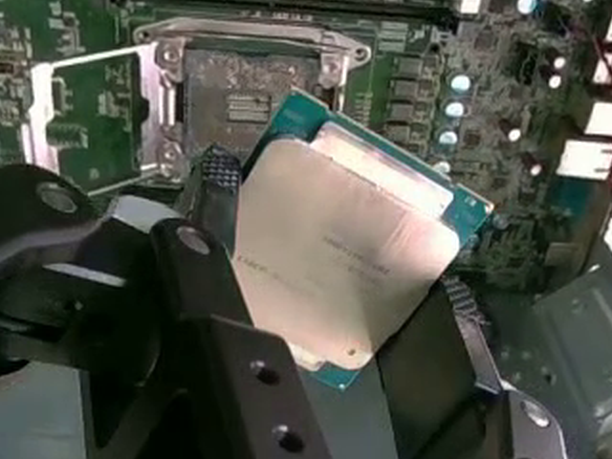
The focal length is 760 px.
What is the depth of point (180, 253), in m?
0.105
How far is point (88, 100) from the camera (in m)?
0.345
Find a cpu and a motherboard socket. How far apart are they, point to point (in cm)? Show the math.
Cpu: at (339, 243), depth: about 14.4 cm
Motherboard socket: at (236, 88), depth: about 33.9 cm
Offset across the image: about 8.9 cm
Depth offset = 33.9 - 14.4 = 19.5 cm
Total distance = sqrt(offset across the image^2 + depth offset^2) = sqrt(8.9^2 + 19.5^2) = 21.4 cm
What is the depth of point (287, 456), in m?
0.076
